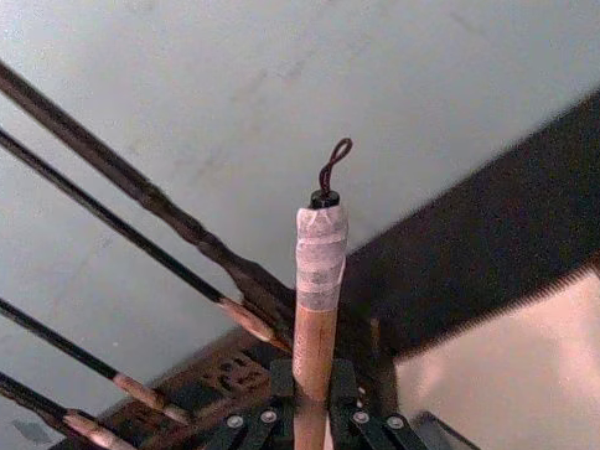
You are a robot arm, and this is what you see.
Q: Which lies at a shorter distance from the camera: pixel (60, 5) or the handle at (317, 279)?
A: The handle at (317, 279)
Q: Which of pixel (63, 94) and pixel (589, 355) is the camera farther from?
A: Pixel (63, 94)
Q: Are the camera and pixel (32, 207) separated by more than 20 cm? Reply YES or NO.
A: YES
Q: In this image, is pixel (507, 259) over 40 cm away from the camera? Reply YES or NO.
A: NO
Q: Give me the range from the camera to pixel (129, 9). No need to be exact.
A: About 36 cm
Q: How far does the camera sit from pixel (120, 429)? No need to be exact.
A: About 39 cm
